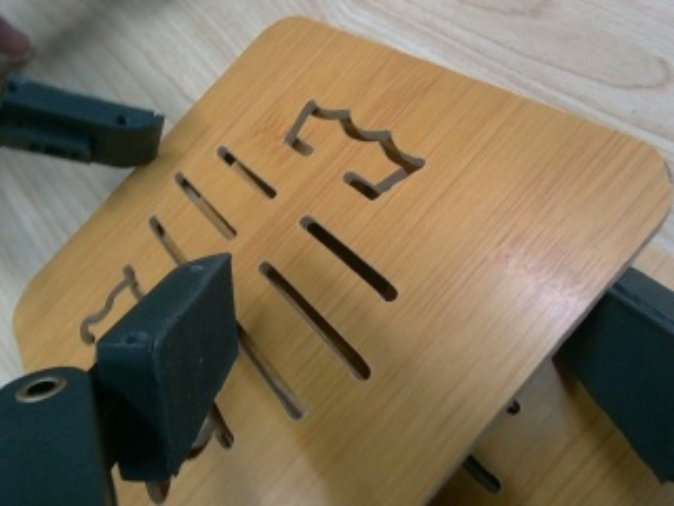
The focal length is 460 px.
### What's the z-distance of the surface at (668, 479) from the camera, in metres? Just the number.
0.062

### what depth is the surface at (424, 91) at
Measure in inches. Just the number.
4.0

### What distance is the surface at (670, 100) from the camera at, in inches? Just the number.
4.5

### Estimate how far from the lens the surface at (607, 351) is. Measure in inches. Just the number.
2.9

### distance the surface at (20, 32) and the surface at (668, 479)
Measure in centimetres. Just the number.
25.1

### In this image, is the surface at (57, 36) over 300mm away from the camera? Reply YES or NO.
NO

